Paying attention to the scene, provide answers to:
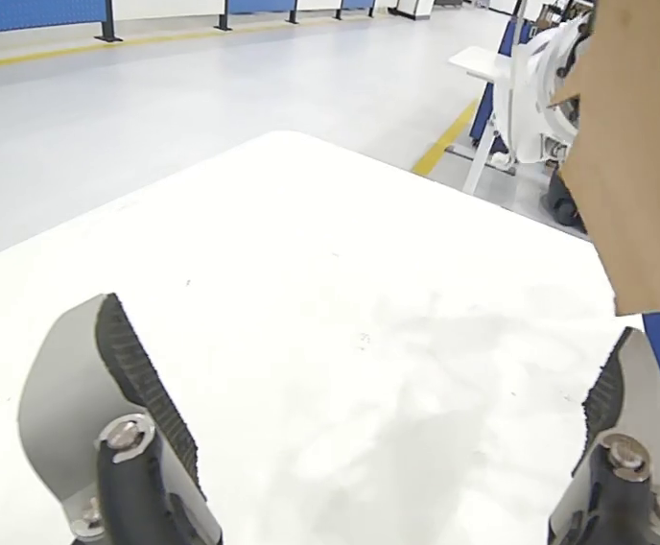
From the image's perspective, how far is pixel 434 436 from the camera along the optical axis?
0.331 meters

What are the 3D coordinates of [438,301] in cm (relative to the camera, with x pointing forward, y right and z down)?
(47.6, 11.5, 3.1)

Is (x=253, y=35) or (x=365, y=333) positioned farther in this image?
(x=253, y=35)

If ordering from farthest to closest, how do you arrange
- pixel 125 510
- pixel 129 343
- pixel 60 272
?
pixel 60 272 > pixel 129 343 > pixel 125 510

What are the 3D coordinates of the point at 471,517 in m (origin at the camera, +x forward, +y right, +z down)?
(0.281, 0.092, 0.161)

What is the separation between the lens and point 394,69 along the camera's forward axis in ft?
15.025

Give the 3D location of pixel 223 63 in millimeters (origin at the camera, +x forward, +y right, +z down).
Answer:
(3616, -783, -1547)

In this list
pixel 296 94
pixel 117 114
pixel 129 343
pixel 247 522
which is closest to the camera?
pixel 129 343

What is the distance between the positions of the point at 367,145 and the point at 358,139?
83 mm

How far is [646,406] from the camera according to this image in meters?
0.087

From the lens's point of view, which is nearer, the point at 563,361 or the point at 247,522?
the point at 247,522

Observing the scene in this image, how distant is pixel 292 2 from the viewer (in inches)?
199.73

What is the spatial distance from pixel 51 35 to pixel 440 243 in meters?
3.803

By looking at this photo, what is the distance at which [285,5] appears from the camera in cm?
501.8

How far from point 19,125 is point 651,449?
2664 millimetres

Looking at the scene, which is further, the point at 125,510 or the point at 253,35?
the point at 253,35

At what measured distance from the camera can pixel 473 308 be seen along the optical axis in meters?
0.474

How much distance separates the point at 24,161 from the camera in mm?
1967

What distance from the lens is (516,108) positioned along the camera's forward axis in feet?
1.044

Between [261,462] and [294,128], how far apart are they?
2.724 metres

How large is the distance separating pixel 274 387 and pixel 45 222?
1.629m

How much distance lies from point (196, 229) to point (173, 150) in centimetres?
195.4

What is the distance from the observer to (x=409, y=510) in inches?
10.97
